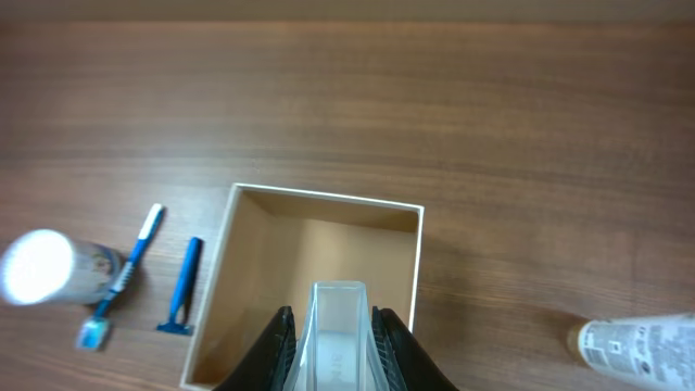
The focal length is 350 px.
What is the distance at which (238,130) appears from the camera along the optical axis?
1.605ft

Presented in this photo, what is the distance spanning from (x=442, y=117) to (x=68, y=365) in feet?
1.79

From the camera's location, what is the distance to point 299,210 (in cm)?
39.7

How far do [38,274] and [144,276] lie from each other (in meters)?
0.10

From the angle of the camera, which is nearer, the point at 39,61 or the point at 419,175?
the point at 419,175

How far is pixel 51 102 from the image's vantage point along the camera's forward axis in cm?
54.8

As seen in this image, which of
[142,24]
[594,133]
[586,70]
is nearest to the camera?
[594,133]

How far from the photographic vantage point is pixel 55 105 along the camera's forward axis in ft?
1.79

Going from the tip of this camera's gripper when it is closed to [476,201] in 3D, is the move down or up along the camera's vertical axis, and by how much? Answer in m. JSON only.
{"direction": "up", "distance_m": 0.026}

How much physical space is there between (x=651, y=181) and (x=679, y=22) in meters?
0.23

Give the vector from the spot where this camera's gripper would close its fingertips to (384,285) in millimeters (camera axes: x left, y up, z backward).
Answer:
(-46, -68, -303)

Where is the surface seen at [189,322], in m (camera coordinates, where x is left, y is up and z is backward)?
(0.181, -0.150, -0.410)

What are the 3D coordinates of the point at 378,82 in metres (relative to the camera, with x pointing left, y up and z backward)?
(-0.047, 0.155, -0.487)

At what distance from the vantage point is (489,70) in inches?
18.57

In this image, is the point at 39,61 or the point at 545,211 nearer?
the point at 545,211

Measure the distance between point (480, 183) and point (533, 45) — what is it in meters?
0.22

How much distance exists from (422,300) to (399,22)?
0.39 meters

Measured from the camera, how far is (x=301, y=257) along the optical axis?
418 mm

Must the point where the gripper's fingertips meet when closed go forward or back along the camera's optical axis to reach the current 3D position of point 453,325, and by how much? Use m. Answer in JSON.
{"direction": "forward", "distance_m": 0.281}

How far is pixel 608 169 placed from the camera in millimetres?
409

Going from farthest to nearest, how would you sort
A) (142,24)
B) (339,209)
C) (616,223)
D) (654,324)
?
(142,24), (616,223), (339,209), (654,324)

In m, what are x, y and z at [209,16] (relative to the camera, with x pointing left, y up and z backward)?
(0.215, 0.281, -0.555)

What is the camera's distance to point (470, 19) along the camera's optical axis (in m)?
0.49

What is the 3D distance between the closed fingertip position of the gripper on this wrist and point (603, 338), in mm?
319

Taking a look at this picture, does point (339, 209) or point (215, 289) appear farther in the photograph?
point (339, 209)

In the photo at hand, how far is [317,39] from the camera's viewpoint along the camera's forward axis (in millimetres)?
524

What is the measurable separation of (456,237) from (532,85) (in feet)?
0.76
